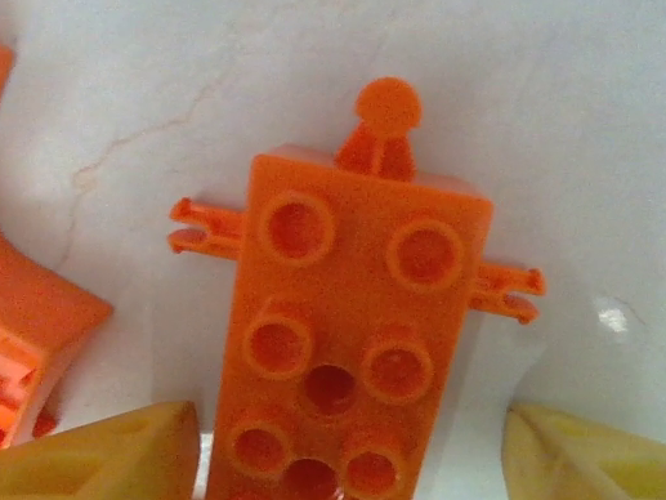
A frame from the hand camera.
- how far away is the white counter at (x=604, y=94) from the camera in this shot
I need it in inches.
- Approx. 2.9 in.
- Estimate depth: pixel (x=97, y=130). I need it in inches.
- Approx. 3.3 in.
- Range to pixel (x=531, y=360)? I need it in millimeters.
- Approx. 87 mm.
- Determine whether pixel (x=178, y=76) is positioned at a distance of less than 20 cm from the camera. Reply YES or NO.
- YES.
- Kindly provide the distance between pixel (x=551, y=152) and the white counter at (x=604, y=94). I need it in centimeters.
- Approx. 1.1 cm.
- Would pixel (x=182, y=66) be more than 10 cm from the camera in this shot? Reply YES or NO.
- NO.
